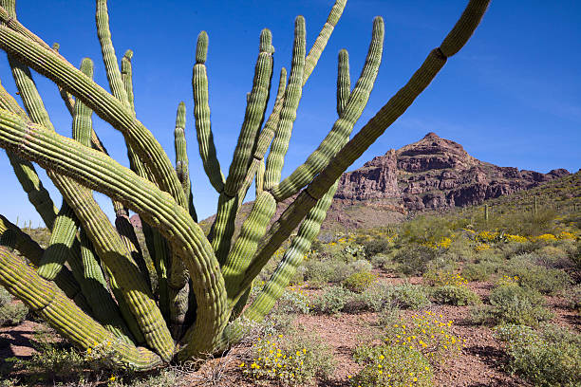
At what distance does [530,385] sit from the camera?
4645 millimetres

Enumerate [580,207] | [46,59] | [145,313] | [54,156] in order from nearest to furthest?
[54,156] → [46,59] → [145,313] → [580,207]

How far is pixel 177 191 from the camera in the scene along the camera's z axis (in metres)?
4.19

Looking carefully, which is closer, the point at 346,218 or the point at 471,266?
the point at 471,266

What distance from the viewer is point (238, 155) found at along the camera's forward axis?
4926 millimetres

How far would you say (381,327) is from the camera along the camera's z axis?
6.58 metres

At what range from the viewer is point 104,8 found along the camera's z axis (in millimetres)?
5645

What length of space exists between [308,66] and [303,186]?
7.84ft

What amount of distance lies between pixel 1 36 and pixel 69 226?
222 centimetres

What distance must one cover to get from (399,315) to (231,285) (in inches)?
160

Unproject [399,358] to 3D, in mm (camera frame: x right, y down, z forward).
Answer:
(1380, 2090, 4496)

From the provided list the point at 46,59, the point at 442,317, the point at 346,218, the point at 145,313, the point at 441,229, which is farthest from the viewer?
the point at 346,218

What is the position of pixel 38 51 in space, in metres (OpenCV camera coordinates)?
(-2.43, -1.37, 3.42)

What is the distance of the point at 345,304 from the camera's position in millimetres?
8023

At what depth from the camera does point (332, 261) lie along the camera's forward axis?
13.8m

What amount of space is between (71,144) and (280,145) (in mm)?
2834

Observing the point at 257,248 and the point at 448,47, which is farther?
the point at 257,248

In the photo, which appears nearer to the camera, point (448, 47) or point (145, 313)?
point (448, 47)

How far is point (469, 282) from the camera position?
430 inches

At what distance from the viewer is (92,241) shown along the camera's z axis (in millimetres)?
4258

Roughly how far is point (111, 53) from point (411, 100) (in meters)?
4.65

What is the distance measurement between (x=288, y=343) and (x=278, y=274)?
3.21ft

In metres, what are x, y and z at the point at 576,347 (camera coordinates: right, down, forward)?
(4.10, 2.21, 5.08)
